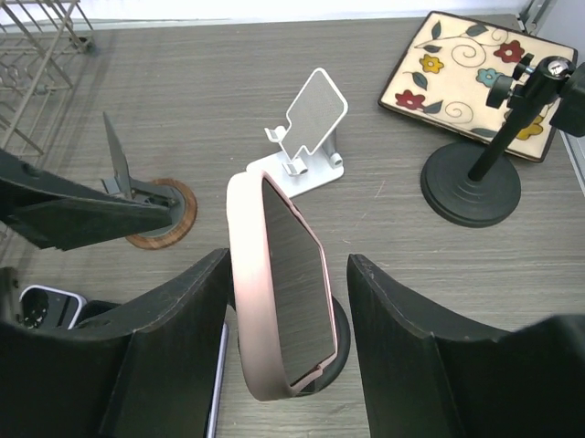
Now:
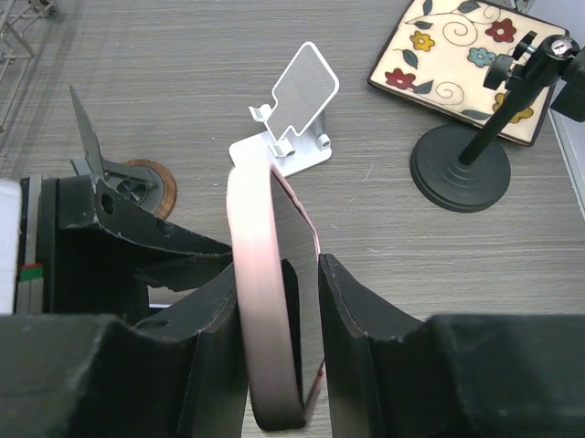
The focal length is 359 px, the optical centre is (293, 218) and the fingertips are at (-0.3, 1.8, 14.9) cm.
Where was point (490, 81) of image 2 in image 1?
[492, 100]
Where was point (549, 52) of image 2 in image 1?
[546, 72]
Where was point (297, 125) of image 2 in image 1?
[309, 145]
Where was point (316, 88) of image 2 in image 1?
[327, 110]
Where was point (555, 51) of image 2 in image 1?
[551, 71]
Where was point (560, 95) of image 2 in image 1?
[557, 112]
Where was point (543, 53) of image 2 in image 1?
[540, 73]
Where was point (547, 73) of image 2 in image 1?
[546, 92]
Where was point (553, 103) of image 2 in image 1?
[551, 120]
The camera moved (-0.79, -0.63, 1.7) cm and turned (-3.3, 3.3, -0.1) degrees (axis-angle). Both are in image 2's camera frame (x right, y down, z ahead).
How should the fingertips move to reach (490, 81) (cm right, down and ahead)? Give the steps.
Match in image 1: (492, 100)
Lens distortion: small
With the camera's turn undone = (492, 100) rotated by (3.3, -3.3, 0.1) degrees = (470, 81)
Parallax in x = 470 − 490 = -20 px
Pixels from centre = 470 − 293 = 177 px
Depth = (focal length × move right − pixels from centre × move ahead) ÷ parallax = (359 × (-0.79) − 177 × 1.7) ÷ (-20) = (-283.61 − 300.9) ÷ (-20) = -584.51 ÷ (-20) = 29.2 cm
Right of the camera ≈ 16.2 cm
Down from the camera ≈ -11.3 cm
From the fingertips = (right, down, depth) − fingertips = (16.2, -11.3, 29.2) − (-0.3, 1.8, 14.9) = (16.5, -13.1, 14.3) cm
Between the fingers? no
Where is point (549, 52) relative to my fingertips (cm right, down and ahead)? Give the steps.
Match in image 1: (546, 72)
Lens distortion: small
With the camera's turn undone = (546, 72) rotated by (3.3, -3.3, 0.1) degrees = (522, 54)
Parallax in x = 522 − 549 = -27 px
Pixels from centre = 522 − 293 = 229 px
Depth = (focal length × move right − pixels from centre × move ahead) ÷ parallax = (359 × (-0.79) − 229 × 1.7) ÷ (-27) = (-283.61 − 389.3) ÷ (-27) = -672.91 ÷ (-27) = 24.9 cm
Right of the camera ≈ 18.0 cm
Down from the camera ≈ -11.7 cm
From the fingertips = (right, down, depth) − fingertips = (18.0, -11.7, 24.9) − (-0.3, 1.8, 14.9) = (18.3, -13.5, 10.0) cm
Between the fingers? no
